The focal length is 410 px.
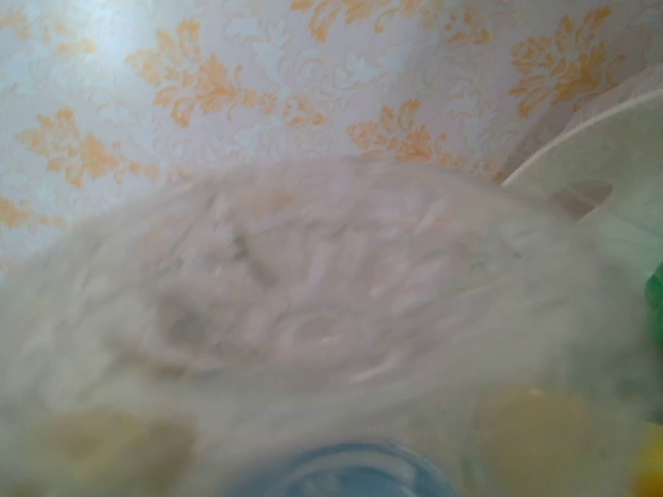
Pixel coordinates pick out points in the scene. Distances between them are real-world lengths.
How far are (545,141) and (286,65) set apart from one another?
160 mm

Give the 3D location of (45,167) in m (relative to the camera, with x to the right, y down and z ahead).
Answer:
(-0.184, -0.049, 0.254)

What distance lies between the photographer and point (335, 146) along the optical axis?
24.6cm

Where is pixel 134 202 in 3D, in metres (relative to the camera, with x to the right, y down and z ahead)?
(-0.139, -0.029, 0.277)

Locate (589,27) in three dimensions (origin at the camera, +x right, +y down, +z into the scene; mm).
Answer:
(124, -106, 196)

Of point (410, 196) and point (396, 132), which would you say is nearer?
point (410, 196)

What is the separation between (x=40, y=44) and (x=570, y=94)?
27.7 centimetres

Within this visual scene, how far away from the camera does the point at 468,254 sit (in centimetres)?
18.5

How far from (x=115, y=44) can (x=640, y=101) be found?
231 mm

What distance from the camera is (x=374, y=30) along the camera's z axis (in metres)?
0.196

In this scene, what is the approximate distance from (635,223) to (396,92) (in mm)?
147

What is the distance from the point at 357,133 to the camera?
0.784ft

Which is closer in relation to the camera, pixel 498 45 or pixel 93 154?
pixel 498 45

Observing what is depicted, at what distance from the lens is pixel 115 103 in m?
0.222

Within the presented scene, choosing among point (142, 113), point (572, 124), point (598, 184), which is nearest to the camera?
point (572, 124)

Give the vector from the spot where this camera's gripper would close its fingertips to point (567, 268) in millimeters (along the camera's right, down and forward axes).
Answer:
(101, -25, 82)

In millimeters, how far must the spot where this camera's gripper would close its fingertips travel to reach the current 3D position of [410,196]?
119

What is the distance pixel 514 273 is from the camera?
0.180 m

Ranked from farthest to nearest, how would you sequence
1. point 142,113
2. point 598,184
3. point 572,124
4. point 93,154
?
point 93,154 → point 142,113 → point 598,184 → point 572,124

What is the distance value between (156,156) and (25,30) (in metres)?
0.084

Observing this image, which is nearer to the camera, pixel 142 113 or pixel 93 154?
pixel 142 113

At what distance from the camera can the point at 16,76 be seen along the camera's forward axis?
21.0cm

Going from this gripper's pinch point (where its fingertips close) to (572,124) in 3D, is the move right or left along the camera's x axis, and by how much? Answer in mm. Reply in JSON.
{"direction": "right", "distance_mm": 102}

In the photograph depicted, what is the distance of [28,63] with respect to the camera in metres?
0.206

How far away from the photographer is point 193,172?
259 mm

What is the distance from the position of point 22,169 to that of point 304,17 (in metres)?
0.205
